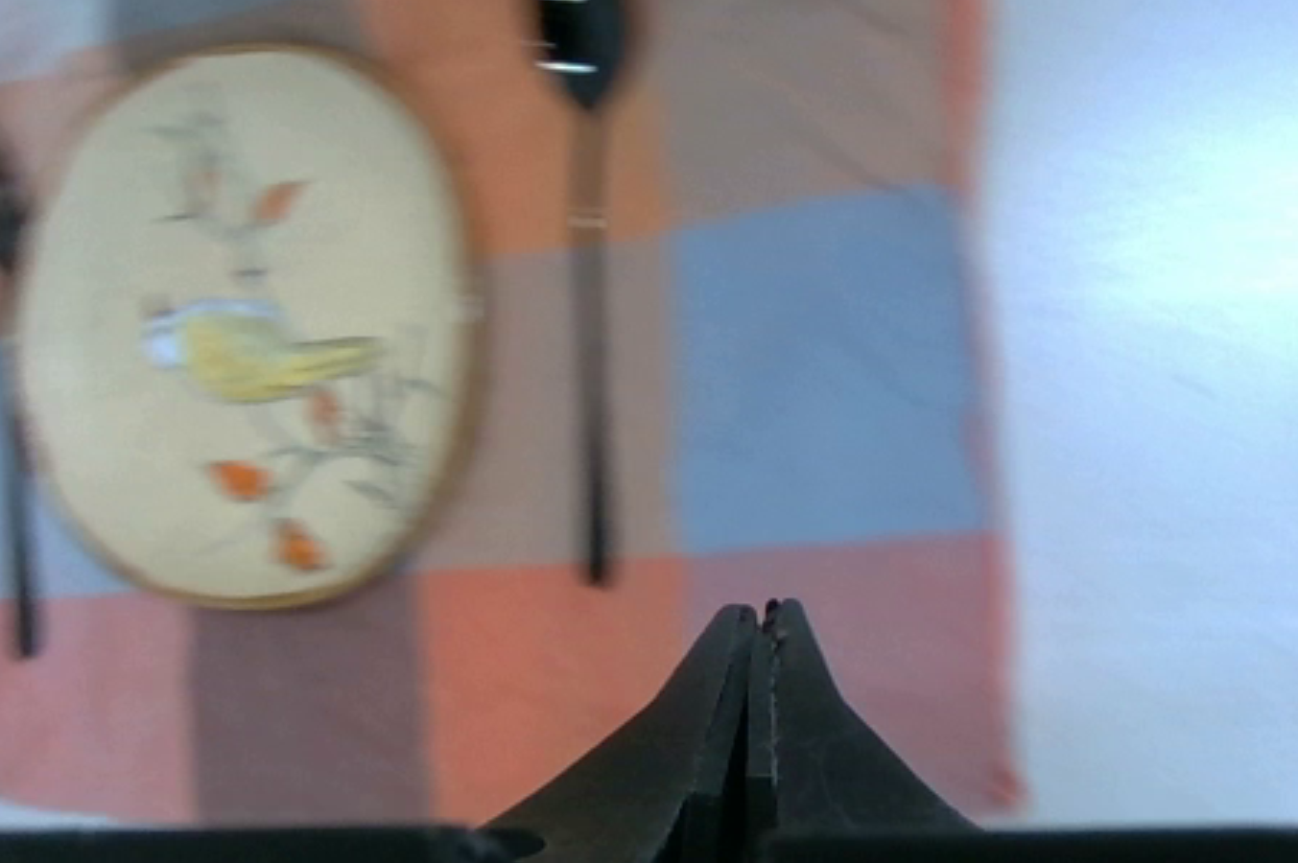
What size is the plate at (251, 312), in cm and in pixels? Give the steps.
Actual span: about 19.1 cm
Edge pixels: (223, 602), (268, 46)
Span in the image = sqrt((268 - 223)^2 + (602 - 46)^2) = 558 px
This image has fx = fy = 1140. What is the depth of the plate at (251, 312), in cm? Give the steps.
Depth = focal length * actual span / span in the image = 1140 * 19.1 / 558 = 39.0 cm
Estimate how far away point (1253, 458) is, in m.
0.320
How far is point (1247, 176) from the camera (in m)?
0.319
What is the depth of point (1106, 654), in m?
0.332
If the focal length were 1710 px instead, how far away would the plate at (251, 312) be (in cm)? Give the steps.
Depth = focal length * actual span / span in the image = 1710 * 19.1 / 558 = 58.5 cm
